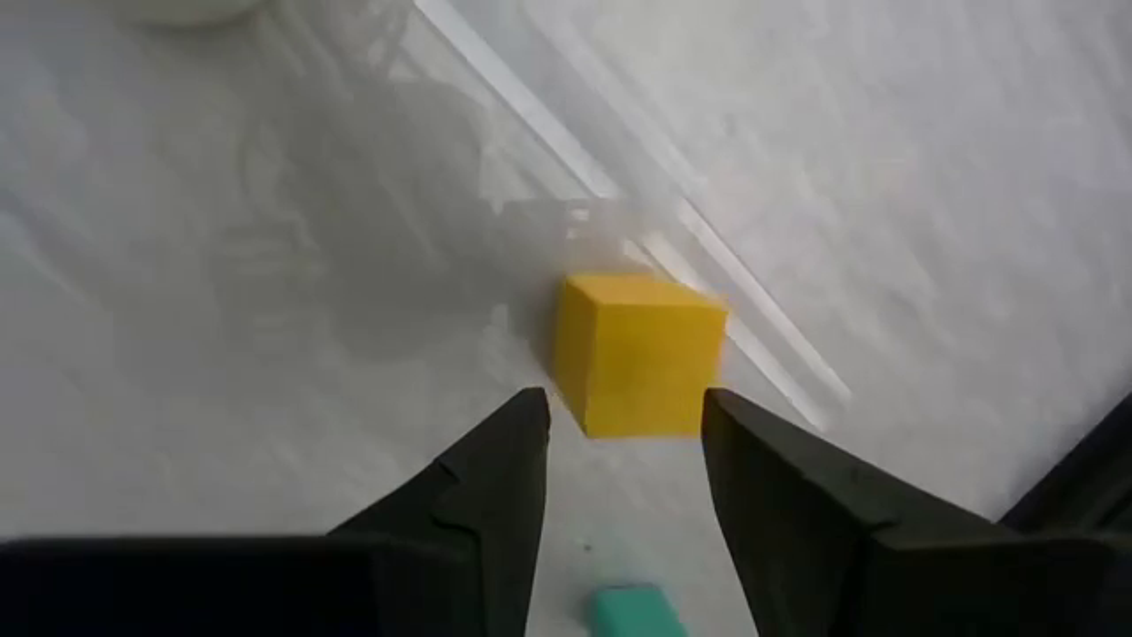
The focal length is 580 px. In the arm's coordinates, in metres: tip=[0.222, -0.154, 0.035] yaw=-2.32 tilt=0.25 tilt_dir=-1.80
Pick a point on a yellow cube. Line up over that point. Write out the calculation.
Yellow cube: at (639, 337)
Going straight down, the gripper lands at: (598, 389)
Offset right in the picture: about 0.009 m
Offset up in the picture: about 0.011 m
Picture right, in the arm's axes = (cos(yaw), sin(yaw)) = (cos(-2.32), sin(-2.32)) = (-0.681, -0.732)
Picture up, in the arm's axes = (-sin(yaw), cos(yaw)) = (0.732, -0.681)
Move = offset right * picture right + offset up * picture up = 0.009 * (-0.681, -0.732) + 0.011 * (0.732, -0.681) = (0.002, -0.014) m
Goal = tip + move = (0.222, -0.154) + (0.002, -0.014) = (0.224, -0.168) m
Length of the move = sqrt(0.002^2 + (-0.014)^2) = 0.014 m
Lined up before moving (within 0.02 m)? 0.014 < 0.02, so yes
